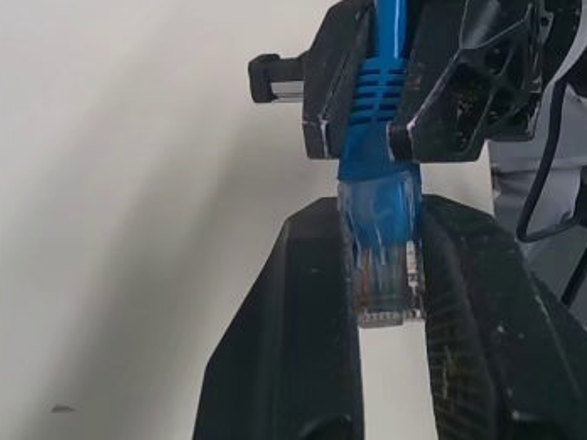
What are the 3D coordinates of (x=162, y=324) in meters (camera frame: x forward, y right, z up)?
(0.260, -0.049, -0.039)

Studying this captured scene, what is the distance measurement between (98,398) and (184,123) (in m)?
0.16

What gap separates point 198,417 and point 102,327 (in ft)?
0.63

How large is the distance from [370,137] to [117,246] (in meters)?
0.20

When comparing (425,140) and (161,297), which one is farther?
(161,297)

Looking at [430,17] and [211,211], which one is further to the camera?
[211,211]

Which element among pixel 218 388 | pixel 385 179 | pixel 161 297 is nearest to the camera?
pixel 218 388

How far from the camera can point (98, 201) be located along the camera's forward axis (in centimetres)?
28.8

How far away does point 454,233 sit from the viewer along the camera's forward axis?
8.4cm

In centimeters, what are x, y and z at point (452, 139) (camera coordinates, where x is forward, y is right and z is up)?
(11.8, 2.9, 1.5)

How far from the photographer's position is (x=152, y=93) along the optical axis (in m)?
0.36

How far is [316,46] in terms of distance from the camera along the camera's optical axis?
5.19 inches

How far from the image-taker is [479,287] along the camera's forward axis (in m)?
0.07

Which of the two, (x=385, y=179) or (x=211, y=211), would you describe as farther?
(x=211, y=211)

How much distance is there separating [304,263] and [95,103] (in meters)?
0.28

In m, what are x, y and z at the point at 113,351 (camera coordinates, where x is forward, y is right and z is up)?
(0.244, -0.063, -0.046)

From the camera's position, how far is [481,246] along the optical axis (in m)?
0.08

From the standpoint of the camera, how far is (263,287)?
0.250ft

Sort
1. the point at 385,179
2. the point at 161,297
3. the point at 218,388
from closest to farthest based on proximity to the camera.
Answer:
the point at 218,388, the point at 385,179, the point at 161,297

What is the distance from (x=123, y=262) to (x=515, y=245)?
0.21 meters

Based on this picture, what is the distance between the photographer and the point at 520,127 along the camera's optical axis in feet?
0.54

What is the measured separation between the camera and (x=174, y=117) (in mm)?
349

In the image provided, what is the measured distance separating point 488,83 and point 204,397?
0.09m
